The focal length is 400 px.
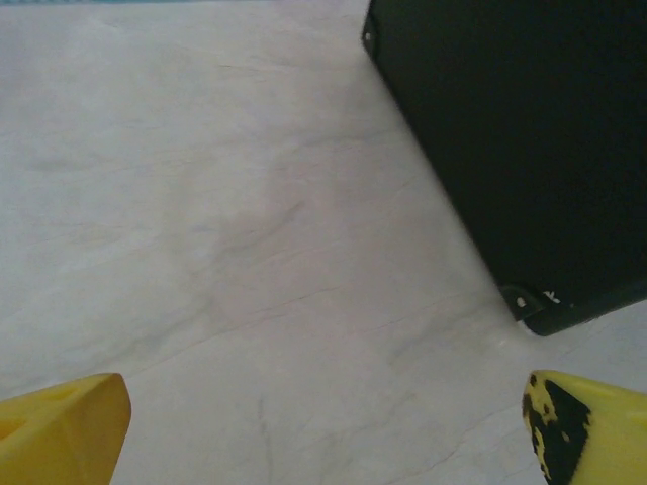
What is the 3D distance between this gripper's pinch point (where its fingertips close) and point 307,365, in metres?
0.15

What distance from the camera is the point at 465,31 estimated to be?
0.24m

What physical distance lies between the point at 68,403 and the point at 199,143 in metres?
0.26

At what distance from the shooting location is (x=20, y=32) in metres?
0.34

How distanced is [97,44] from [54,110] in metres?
0.08

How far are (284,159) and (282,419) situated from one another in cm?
18.7

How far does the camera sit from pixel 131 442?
0.21 meters

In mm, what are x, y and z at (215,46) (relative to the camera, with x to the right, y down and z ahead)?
(-94, -180, 359)

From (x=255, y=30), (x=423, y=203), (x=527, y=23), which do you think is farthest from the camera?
(x=255, y=30)

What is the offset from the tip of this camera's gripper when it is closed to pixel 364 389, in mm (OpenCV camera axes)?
(26, 52, 145)

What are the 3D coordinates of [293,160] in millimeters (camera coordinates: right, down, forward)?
(-20, -65, 310)

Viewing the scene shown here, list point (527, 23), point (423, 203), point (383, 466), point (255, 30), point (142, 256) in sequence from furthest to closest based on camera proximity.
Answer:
1. point (255, 30)
2. point (423, 203)
3. point (142, 256)
4. point (383, 466)
5. point (527, 23)

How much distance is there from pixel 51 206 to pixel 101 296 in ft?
0.26

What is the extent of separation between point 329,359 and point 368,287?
55 mm

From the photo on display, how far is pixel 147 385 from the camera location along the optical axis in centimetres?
22.4

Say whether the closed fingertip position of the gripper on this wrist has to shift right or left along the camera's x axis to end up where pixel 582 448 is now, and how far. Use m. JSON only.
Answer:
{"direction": "right", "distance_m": 0.048}

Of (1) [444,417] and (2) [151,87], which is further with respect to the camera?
(2) [151,87]

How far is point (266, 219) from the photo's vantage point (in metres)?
0.28

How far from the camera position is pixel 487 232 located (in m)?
0.27

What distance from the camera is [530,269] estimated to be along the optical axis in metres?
0.24

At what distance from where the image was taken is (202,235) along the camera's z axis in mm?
271

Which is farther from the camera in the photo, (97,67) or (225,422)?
(97,67)

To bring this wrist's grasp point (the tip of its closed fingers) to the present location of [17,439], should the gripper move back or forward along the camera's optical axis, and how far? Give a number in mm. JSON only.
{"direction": "back", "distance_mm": 29}

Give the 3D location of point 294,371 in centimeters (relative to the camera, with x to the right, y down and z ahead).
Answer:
(-1.4, 7.6, 23.7)

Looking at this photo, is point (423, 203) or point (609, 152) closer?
point (609, 152)

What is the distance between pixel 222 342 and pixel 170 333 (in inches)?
1.25

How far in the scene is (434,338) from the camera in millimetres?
257
